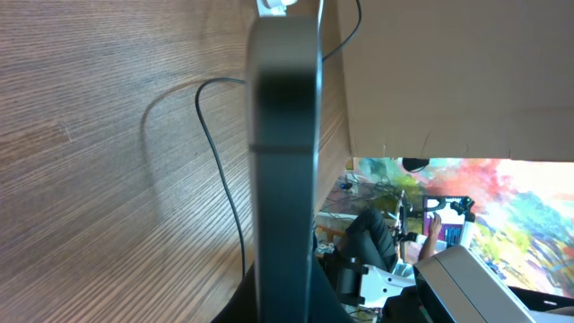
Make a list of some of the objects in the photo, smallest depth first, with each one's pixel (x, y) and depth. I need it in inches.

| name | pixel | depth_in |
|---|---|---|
| cardboard box | [449, 78] | 28.9 |
| colorful painted backdrop | [524, 211] | 78.4 |

